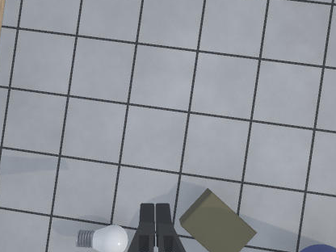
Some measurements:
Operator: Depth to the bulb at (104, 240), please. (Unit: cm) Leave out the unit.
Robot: 16.9
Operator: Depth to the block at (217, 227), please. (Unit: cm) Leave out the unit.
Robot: 17.8
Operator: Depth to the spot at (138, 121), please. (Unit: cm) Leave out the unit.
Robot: 20.1
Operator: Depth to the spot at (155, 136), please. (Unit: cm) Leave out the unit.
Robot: 20.1
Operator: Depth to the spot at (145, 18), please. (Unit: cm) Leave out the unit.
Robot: 20.9
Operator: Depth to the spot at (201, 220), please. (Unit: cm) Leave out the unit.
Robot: 17.8
